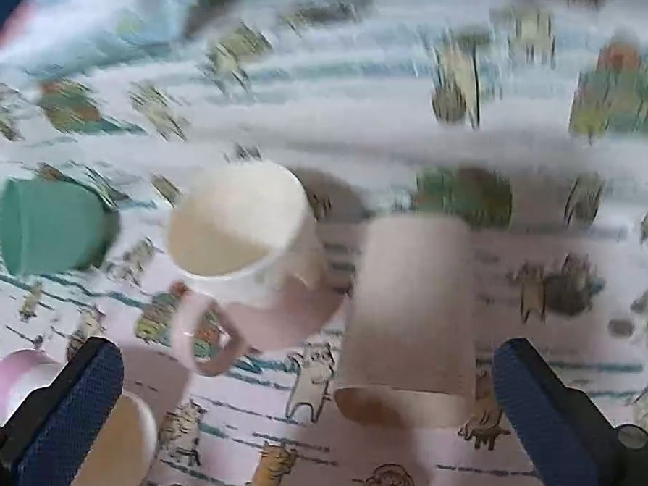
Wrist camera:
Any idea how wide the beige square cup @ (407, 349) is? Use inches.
It's about 2.4 inches across.
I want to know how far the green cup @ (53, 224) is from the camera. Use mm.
Roughly 344 millimeters from the viewpoint.
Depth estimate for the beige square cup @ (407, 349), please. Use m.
Approximately 0.189 meters.
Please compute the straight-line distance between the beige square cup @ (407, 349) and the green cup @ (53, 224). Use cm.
Roughly 31.3 centimeters in a straight line.
